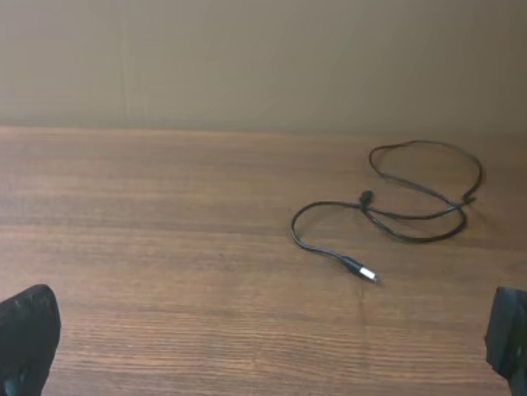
Prompt: By how much should the gripper move forward to bring its tips level with the silvery plug at pixel x=362, y=270 (mm)? Number only.
Response: 225

Prompt: Looking at the gripper, is the silvery plug at pixel x=362, y=270 off to its left or its right?
Response: right

